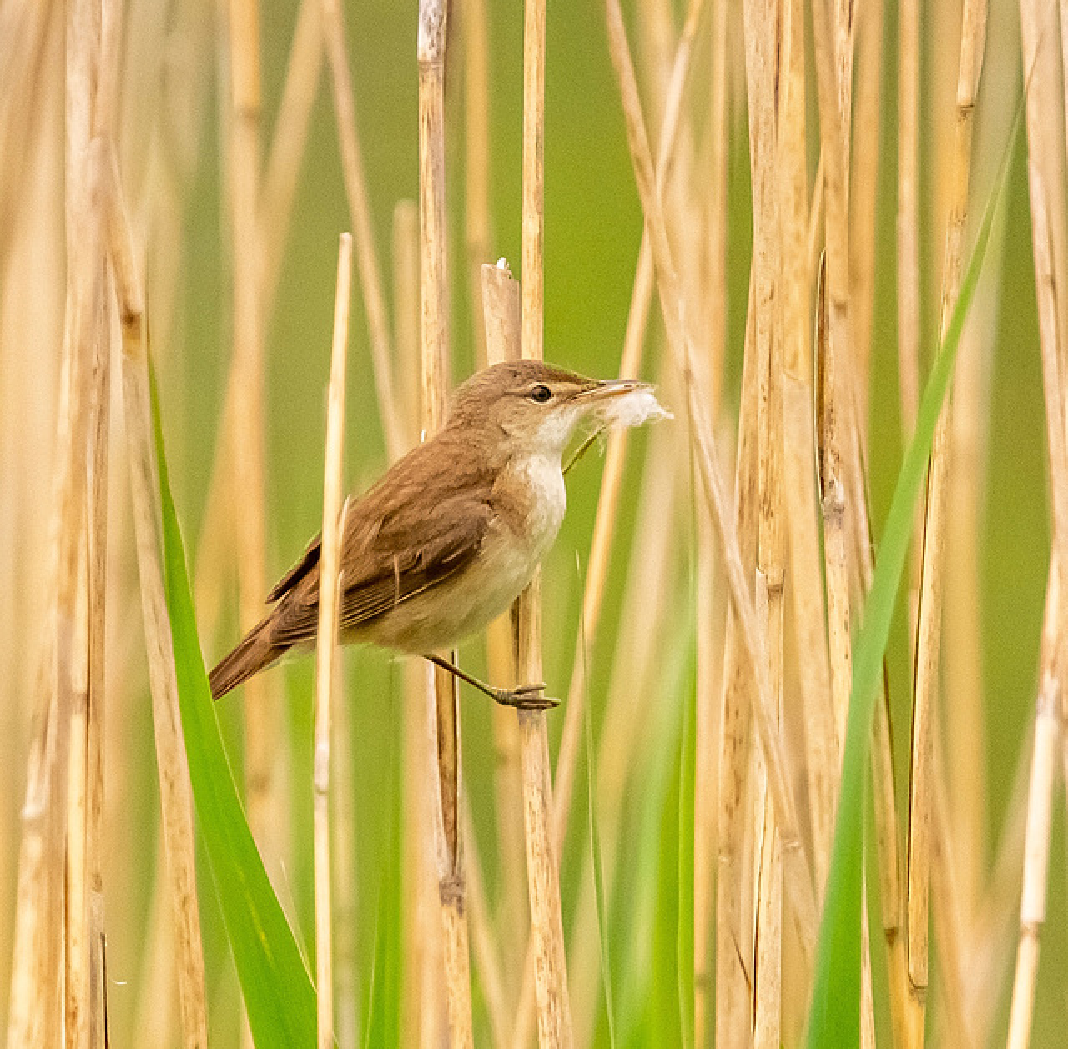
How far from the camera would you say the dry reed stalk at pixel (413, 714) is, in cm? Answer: 61.5 cm
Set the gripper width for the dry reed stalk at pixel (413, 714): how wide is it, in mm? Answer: 6 mm
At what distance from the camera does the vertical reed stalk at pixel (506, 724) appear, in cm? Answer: 58.6 cm
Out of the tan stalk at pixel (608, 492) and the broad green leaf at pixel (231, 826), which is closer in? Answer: The broad green leaf
